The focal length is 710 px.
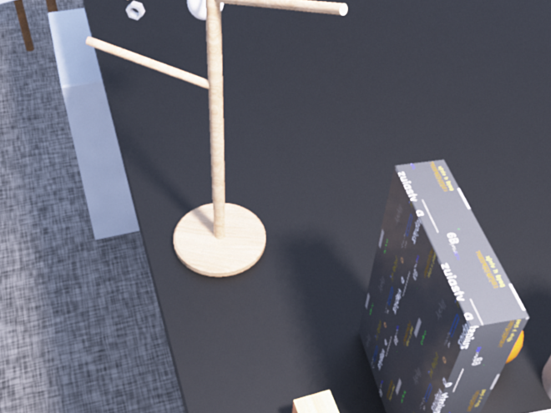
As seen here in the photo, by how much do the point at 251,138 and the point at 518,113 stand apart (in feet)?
1.545

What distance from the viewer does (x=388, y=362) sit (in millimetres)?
802

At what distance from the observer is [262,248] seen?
0.987 m

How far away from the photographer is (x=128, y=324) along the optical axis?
5.784 feet

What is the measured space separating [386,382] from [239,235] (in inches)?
11.75

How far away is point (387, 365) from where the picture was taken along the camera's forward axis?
2.646 ft

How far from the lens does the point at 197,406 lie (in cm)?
83.5

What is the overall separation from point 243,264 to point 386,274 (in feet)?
0.840

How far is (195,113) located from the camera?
3.932 ft

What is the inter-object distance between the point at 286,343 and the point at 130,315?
964mm

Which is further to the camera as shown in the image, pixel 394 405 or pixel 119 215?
pixel 119 215

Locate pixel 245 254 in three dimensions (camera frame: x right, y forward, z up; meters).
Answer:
(-0.041, 0.975, -0.065)

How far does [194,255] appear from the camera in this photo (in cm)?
97.0

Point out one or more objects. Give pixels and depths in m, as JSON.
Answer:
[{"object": "box", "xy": [436, 309], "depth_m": 0.639}]

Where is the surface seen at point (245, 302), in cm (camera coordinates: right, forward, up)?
(-3.9, 93.8, -12.6)

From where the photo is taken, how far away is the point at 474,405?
685 millimetres
